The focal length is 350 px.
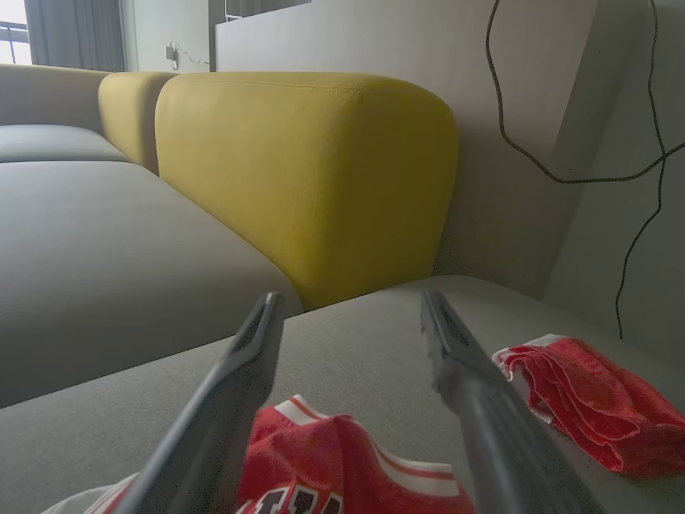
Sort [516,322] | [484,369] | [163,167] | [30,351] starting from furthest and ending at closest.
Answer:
[163,167] > [516,322] > [30,351] > [484,369]

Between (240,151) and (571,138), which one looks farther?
(240,151)

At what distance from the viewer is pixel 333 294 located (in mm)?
633

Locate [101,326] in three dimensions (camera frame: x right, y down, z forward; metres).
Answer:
(-0.307, 0.089, 0.445)

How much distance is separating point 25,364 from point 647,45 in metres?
1.02

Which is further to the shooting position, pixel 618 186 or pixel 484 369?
pixel 618 186

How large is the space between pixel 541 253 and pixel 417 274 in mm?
248

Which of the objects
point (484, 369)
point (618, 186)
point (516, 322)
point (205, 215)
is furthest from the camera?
point (205, 215)

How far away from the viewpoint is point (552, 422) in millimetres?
296

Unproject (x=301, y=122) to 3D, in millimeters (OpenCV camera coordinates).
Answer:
(-71, -233, 597)

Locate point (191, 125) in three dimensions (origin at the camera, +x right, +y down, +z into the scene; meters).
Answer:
(-0.423, -0.369, 0.967)

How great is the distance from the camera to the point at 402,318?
1.505 ft

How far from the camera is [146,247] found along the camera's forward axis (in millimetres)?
603

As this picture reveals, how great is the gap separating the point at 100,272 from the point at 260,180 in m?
0.32

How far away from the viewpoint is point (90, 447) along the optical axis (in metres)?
0.25

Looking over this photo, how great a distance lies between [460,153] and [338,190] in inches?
11.39

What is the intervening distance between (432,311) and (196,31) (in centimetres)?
190.0

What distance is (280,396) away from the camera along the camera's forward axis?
30.9cm

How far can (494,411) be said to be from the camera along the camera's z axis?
0.216 feet

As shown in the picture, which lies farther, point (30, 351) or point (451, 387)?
point (30, 351)

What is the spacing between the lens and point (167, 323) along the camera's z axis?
488 mm

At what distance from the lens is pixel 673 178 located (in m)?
0.57

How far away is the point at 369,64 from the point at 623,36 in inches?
20.24
